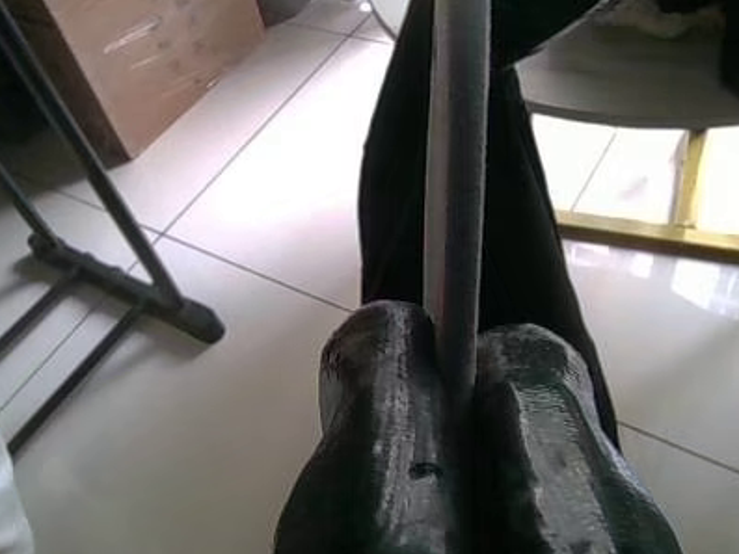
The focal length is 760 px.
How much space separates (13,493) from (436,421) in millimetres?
732

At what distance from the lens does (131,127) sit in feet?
3.789

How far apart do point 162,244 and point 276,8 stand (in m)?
0.547

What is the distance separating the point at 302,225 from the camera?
1.060 meters

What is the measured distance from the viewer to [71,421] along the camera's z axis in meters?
0.931

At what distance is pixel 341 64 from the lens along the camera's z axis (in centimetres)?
128.0

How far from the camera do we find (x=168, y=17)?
3.784ft

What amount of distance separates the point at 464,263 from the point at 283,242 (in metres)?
0.970

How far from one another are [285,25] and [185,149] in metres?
0.346

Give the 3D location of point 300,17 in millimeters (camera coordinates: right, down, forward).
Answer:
(-130, -483, 1396)

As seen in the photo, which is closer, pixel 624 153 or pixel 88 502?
pixel 88 502

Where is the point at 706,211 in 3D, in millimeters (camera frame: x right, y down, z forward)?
(467, -91, 1033)

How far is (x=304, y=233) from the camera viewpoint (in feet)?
3.442

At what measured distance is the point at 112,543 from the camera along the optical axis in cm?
83.5

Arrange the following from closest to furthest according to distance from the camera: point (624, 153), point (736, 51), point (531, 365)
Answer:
point (531, 365) < point (736, 51) < point (624, 153)

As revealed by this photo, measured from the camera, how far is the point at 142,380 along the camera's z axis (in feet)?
3.116

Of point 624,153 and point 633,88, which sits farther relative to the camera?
point 624,153
